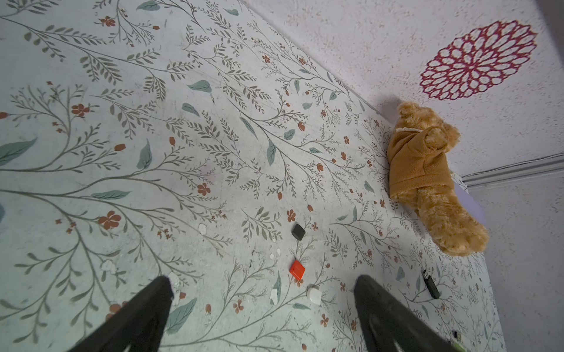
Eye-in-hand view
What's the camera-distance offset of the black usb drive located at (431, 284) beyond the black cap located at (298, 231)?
13.3 centimeters
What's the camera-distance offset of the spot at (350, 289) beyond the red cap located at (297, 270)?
4.6 centimeters
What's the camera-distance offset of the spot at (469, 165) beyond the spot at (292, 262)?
40.0 centimeters
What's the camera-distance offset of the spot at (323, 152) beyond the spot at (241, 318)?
14.2 centimeters
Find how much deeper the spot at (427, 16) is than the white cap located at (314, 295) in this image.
8.8 centimeters
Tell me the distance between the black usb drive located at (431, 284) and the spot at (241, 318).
42.7 centimeters
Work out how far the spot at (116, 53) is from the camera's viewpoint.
23.3 centimeters
